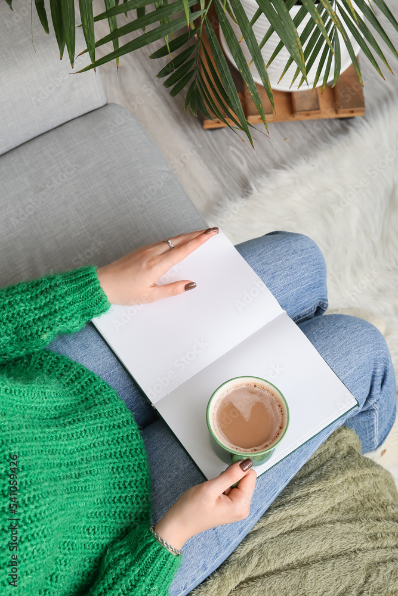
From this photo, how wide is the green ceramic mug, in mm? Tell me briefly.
Just about 99 mm.

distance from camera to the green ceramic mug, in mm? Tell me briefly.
702 mm.

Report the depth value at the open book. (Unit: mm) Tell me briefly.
I'd say 813 mm.

